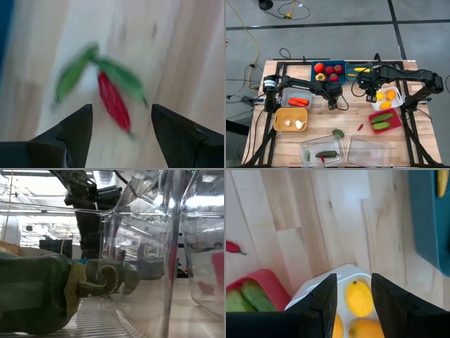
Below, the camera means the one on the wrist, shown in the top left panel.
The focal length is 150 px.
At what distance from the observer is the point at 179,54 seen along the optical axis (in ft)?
0.433

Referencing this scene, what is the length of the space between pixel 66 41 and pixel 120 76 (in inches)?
2.30

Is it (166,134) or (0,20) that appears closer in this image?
(166,134)

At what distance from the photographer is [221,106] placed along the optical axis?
133mm

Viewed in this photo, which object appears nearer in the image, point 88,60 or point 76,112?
point 76,112

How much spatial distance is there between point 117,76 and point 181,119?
61 millimetres

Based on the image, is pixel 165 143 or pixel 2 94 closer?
pixel 165 143

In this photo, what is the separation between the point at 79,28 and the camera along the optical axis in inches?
5.24

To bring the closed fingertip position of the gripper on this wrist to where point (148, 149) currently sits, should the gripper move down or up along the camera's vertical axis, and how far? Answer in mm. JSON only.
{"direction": "down", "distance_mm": 39}

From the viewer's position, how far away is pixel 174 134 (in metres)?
0.076

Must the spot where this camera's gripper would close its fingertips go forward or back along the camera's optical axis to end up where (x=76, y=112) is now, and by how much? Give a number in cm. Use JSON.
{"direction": "back", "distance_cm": 2.0}

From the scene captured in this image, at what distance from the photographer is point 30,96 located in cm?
13.7

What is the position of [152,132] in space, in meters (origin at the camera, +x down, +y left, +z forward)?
(0.044, -0.037, 0.136)

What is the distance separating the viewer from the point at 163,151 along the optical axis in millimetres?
89

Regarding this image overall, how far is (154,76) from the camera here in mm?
133

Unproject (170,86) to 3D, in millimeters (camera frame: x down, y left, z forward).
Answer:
(3, -52, 133)

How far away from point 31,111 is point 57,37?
0.072 meters

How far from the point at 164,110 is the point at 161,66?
0.052 m

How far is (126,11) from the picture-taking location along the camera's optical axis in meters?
0.131

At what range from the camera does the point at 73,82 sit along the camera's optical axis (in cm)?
13.3

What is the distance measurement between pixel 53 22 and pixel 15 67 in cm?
5.4

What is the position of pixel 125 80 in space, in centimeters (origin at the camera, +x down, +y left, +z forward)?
(-0.3, -1.1, 12.5)

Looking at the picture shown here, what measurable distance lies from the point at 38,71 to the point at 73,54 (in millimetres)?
36

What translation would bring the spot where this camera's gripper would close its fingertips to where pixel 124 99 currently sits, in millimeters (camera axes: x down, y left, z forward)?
(-7, -4, 24)

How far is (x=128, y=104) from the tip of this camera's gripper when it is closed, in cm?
2.6
